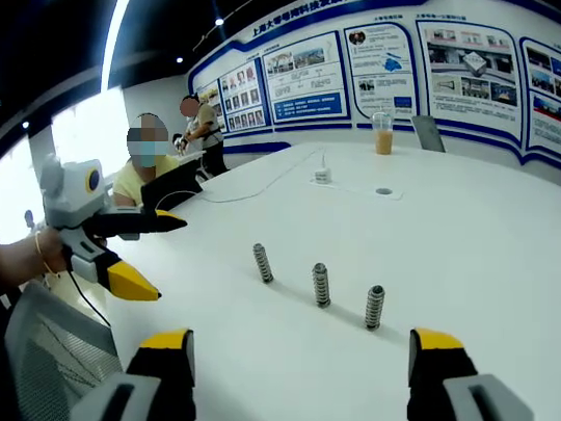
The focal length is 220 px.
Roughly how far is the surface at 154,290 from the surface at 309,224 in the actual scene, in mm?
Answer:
298 mm.
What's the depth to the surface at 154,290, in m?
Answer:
0.163 m.
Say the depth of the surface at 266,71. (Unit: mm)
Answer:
2571 mm.
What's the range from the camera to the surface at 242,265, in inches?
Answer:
13.0 in.
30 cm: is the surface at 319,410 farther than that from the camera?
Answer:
No.
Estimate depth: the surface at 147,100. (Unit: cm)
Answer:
352.0 cm.
